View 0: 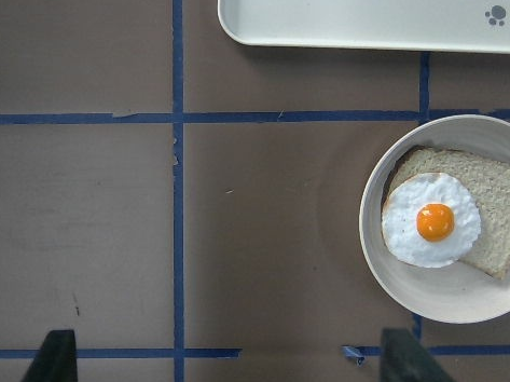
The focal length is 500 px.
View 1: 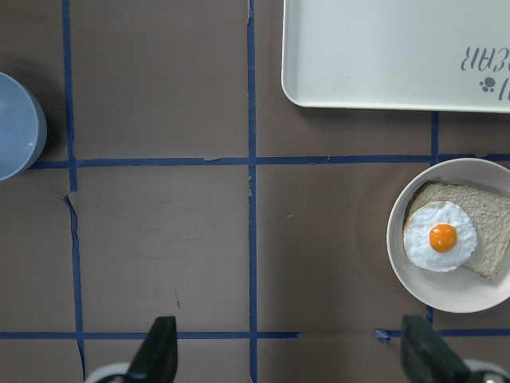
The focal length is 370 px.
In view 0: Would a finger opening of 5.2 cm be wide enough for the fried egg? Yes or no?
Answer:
No.
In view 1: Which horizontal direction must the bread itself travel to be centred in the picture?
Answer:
Left.
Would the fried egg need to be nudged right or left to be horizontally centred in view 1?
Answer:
Left.
